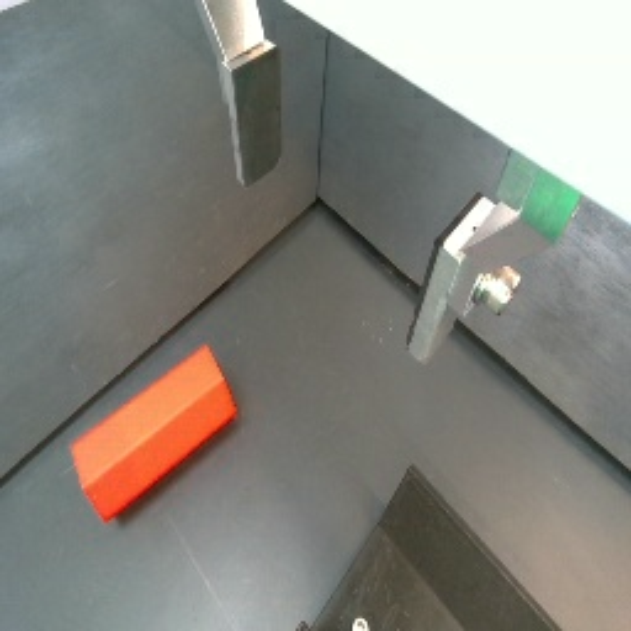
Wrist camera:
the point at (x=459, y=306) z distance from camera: 11.4cm
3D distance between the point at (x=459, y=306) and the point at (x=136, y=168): 28.7cm
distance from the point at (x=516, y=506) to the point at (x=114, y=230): 34.3cm
